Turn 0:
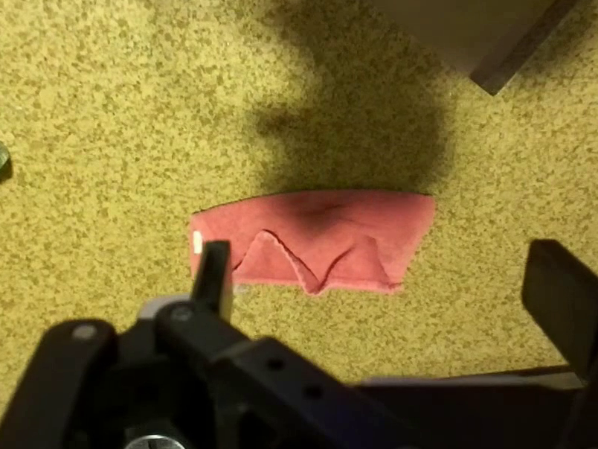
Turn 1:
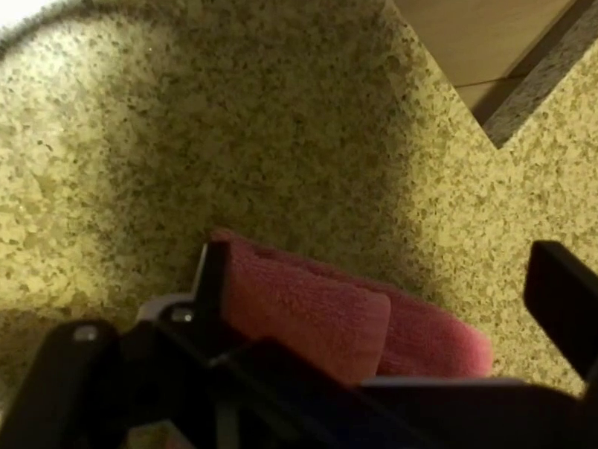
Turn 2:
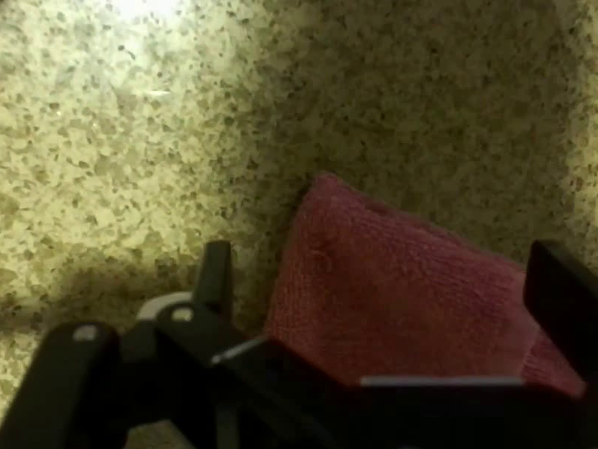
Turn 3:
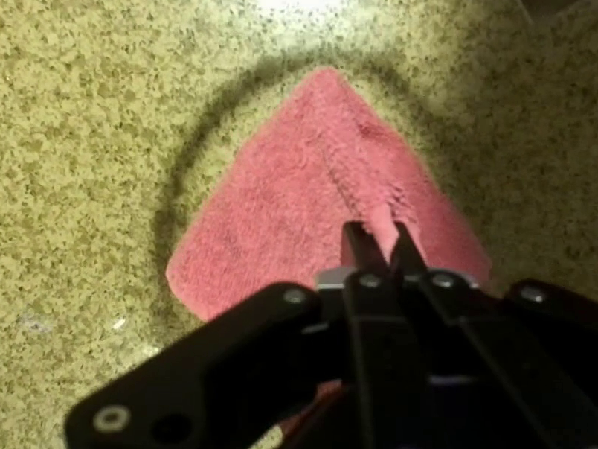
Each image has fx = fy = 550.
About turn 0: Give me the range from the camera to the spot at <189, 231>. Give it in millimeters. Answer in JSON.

{"answer_mm": 609}

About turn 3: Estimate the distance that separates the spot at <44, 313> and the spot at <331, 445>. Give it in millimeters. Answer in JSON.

{"answer_mm": 298}

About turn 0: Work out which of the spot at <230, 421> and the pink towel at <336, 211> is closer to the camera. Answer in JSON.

{"answer": "spot at <230, 421>"}

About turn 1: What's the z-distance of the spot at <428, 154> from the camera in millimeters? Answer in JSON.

{"answer_mm": 314}

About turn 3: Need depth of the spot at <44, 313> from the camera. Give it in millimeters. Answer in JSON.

{"answer_mm": 333}

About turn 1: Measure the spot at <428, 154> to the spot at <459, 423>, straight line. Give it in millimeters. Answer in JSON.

{"answer_mm": 242}

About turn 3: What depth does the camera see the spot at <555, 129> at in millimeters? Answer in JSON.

{"answer_mm": 295}

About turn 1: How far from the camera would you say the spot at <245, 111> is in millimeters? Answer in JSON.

{"answer_mm": 269}

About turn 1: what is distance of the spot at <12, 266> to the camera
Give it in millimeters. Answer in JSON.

{"answer_mm": 232}

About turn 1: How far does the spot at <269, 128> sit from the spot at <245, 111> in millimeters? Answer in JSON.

{"answer_mm": 15}

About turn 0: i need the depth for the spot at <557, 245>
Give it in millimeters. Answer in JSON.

{"answer_mm": 156}

